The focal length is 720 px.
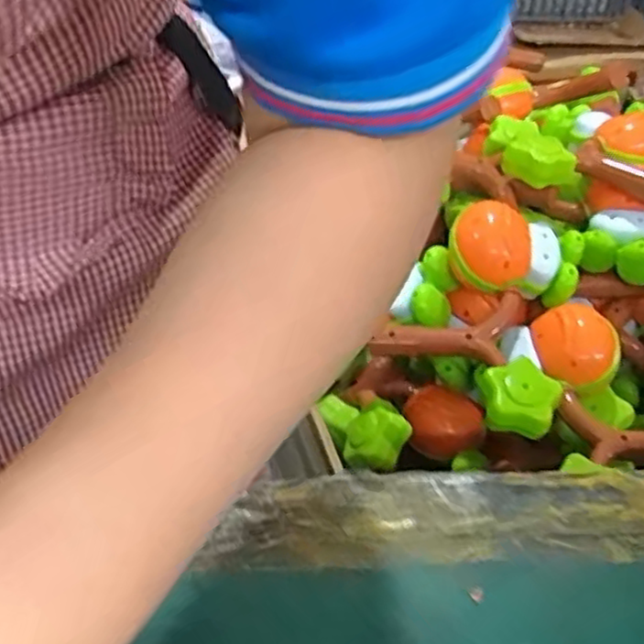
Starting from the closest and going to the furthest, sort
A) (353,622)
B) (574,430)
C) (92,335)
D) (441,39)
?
(441,39) → (353,622) → (92,335) → (574,430)

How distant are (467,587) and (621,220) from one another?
0.573 metres

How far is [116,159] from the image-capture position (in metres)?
0.370

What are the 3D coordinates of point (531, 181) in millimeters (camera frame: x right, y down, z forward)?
(213, -143, 726)

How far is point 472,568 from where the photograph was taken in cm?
29.7

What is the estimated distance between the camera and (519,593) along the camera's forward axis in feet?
0.950

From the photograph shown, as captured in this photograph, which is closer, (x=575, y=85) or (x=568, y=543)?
(x=568, y=543)

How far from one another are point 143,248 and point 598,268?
534mm

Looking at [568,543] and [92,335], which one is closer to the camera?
[568,543]

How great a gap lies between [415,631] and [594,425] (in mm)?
407

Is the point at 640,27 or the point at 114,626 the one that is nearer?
the point at 114,626

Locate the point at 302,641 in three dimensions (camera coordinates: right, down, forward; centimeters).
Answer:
(-0.7, 12.2, 27.3)

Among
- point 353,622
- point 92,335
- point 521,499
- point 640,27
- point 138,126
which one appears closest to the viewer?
point 353,622

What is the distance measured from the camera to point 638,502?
322 millimetres

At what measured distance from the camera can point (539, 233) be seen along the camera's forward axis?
723mm

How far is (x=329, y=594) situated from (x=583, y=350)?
0.465 metres

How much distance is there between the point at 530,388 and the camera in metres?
0.627

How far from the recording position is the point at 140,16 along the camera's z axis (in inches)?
12.70

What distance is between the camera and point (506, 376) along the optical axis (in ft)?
2.062

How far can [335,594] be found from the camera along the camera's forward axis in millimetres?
289

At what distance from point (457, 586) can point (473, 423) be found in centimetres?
47.8

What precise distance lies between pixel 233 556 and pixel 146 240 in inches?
7.38

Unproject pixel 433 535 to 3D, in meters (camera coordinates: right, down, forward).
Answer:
(0.049, 0.093, 0.311)
